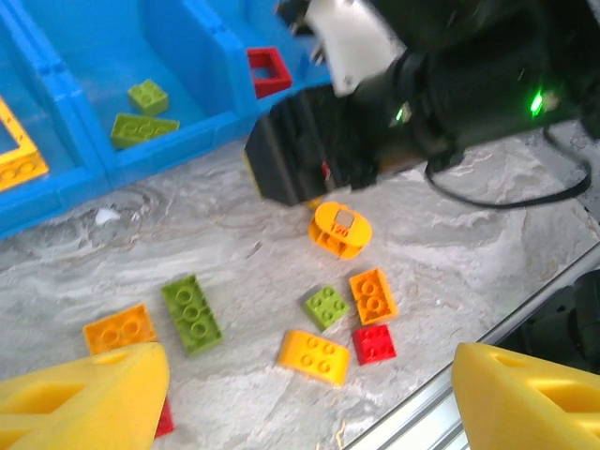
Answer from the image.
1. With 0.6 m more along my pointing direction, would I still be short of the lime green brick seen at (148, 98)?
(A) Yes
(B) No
B
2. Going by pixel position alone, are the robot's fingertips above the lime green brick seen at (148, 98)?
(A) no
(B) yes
A
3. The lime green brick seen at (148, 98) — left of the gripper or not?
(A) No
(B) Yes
B
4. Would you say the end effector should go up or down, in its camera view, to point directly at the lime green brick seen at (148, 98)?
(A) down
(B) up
B
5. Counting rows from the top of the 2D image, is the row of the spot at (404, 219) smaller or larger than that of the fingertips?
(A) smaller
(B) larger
A
